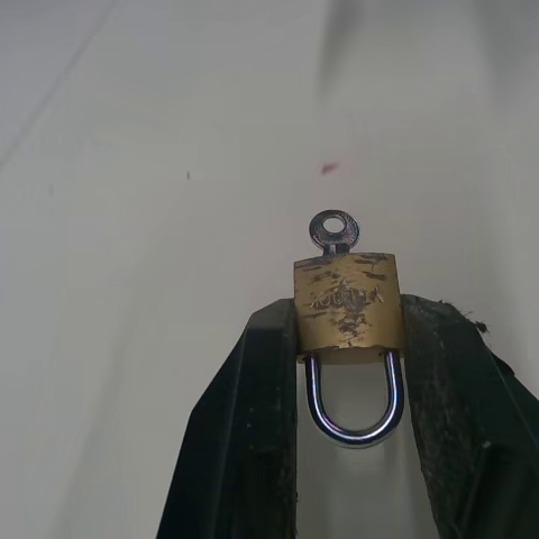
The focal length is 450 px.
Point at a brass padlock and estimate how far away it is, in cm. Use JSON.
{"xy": [348, 305], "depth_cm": 9.0}
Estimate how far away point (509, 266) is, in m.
0.129
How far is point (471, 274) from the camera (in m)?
0.131
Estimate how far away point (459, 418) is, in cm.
6.4
